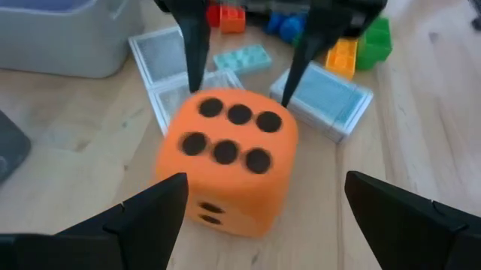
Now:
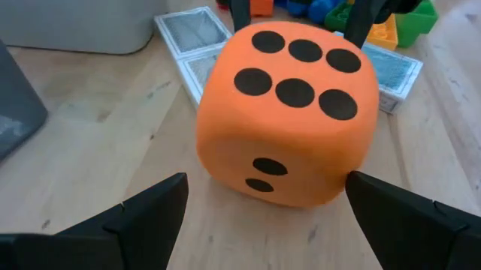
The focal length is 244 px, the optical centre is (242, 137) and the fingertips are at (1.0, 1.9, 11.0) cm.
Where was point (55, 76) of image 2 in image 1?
[36, 102]
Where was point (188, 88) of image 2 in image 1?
[157, 121]
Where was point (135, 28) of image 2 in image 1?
[109, 53]
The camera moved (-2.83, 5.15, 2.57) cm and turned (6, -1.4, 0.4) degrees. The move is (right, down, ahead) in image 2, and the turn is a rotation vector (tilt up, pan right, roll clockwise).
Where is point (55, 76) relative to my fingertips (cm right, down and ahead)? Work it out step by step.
Same point in image 1: (36, 102)
Lens distortion: small
Without the rotation = (36, 102) rotated by (-6, 1.4, -0.4) degrees = (48, 130)
Parallax in y = 130 - 76 = 54 px
Pixels from centre = 130 - 137 = -7 px
Depth = (focal length * move down - pixels from centre * move ahead) / parallax = (244 * 5.15 - (-7) * 2.57) / 54 = (1256.6 - (-17.99)) / 54 = 1274.59 / 54 = 23.6 cm
Right of the camera ≈ -18.3 cm
Down from the camera ≈ -6.0 cm
Offset = (right, down, depth) - fingertips = (-18.3, -6.0, 23.6) - (1.0, 1.9, 11.0) = (-19.3, -7.9, 12.6) cm
Would the fingertips close on that exact spot? no
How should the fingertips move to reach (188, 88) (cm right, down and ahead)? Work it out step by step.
Same point in image 1: (157, 121)
Lens distortion: small
Without the rotation = (157, 121) rotated by (-6, 1.4, -0.4) degrees = (164, 147)
Parallax in y = 147 - 88 = 59 px
Pixels from centre = 147 - 137 = 10 px
Depth = (focal length * move down - pixels from centre * move ahead) / parallax = (244 * 5.15 - 10 * 2.57) / 59 = (1256.6 - 25.7) / 59 = 1230.9 / 59 = 20.9 cm
Right of the camera = (x - centre x) * depth / focal length = (188 - 242) * 20.9 / 244 = -4.6 cm
Down from the camera = (y - centre y) * depth / focal length = (88 - 137) * 20.9 / 244 = -4.2 cm
Offset = (right, down, depth) - fingertips = (-4.6, -4.2, 20.9) - (1.0, 1.9, 11.0) = (-5.6, -6.1, 9.9) cm
Would the fingertips close on that exact spot? no
